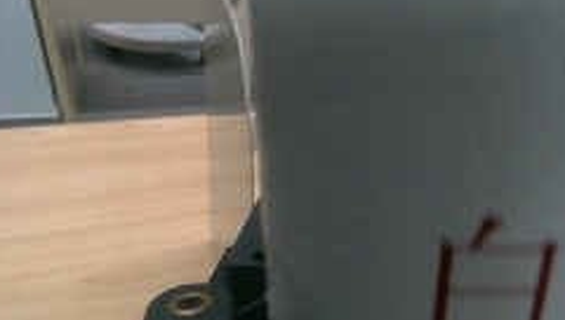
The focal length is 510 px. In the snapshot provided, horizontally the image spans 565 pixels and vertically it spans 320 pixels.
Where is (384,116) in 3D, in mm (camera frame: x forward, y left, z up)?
(49, -10, 4)

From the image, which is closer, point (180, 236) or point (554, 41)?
point (554, 41)

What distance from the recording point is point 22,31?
1315 mm

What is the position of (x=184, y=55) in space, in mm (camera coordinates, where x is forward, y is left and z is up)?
(2005, 352, 387)

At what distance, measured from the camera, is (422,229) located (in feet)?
0.17

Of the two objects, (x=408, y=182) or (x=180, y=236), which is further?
(x=180, y=236)

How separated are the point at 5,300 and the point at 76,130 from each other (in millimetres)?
175

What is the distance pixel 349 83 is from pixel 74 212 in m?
0.33

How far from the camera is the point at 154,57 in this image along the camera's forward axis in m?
1.97

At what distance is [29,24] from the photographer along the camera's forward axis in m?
1.31

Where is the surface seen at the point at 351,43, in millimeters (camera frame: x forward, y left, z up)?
(47, -7, 11)

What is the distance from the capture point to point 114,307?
283mm

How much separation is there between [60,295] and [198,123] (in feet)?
0.66

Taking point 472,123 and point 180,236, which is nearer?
point 472,123

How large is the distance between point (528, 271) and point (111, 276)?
28.3 cm

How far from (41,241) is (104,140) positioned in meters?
0.12

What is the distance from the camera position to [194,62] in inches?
77.10

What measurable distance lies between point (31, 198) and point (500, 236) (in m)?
0.36

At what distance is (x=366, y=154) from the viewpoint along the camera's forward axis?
0.05 meters

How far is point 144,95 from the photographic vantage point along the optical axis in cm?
172.3

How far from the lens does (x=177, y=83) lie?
1802 millimetres
